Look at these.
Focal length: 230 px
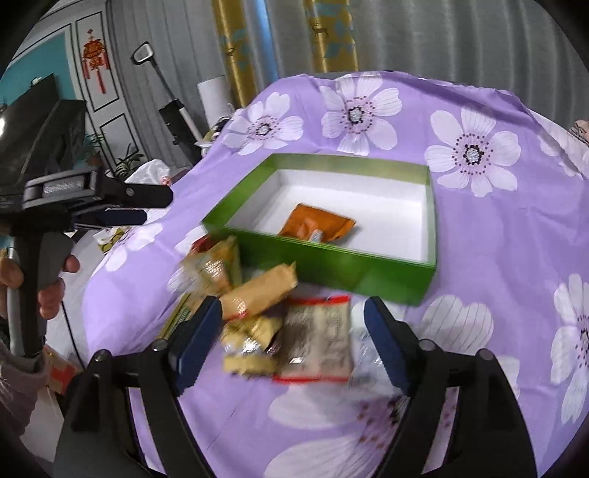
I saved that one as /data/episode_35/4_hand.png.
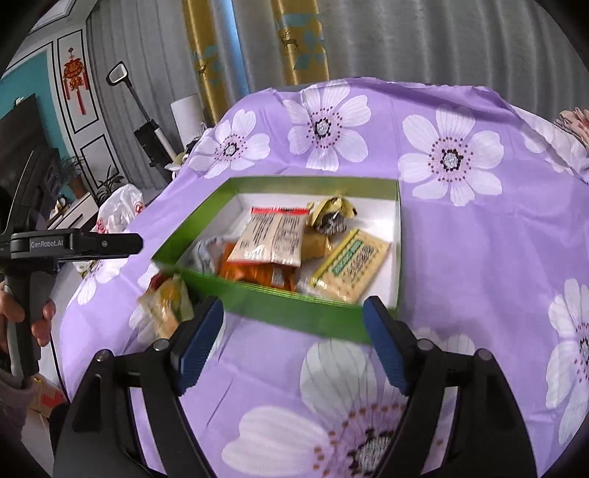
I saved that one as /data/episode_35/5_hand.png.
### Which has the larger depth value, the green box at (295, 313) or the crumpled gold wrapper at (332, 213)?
crumpled gold wrapper

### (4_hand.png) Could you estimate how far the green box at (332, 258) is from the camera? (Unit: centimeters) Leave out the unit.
20.6

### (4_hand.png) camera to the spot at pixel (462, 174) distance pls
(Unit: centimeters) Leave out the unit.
36.6

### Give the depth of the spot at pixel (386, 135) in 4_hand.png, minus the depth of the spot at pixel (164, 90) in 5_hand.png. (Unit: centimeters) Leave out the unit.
-56.7

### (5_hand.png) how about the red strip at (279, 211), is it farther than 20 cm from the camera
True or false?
true

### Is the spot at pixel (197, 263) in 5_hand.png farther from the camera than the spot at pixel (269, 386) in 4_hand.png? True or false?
true

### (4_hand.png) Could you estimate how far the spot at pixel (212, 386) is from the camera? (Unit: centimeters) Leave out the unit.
17.7

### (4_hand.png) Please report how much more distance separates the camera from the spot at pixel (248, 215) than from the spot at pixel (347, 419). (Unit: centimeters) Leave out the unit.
20.9

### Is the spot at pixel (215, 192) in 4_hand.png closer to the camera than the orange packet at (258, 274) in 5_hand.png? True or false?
false

